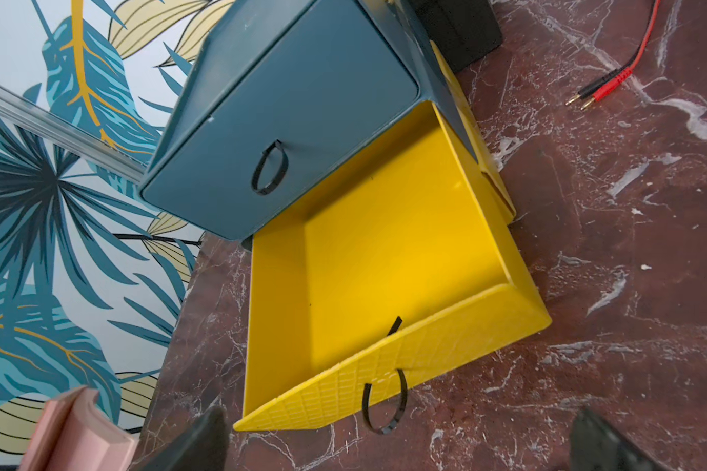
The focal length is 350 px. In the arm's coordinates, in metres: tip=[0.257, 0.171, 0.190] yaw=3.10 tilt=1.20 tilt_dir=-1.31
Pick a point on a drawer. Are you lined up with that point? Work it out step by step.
Drawer: pixel (392, 243)
Going straight down, the gripper lands at: (579, 467)
Error right in the picture ≈ -0.079 m
Error up in the picture ≈ 0.140 m
Picture right, in the arm's axes = (cos(yaw), sin(yaw)) = (cos(3.10), sin(3.10)) = (-0.999, 0.042)
Picture up, in the arm's axes = (-sin(yaw), cos(yaw)) = (-0.042, -0.999)
Move = error right × picture right + error up × picture up = -0.079 × (-0.999, 0.042) + 0.140 × (-0.042, -0.999) = (0.073, -0.143) m
Goal = tip + move = (0.257, 0.171) + (0.073, -0.143) = (0.330, 0.028) m
Distance to move = √(0.073² + (-0.143)²) = 0.161 m
Lined up (within 0.02 m)? 0.161 ≥ 0.02, so no
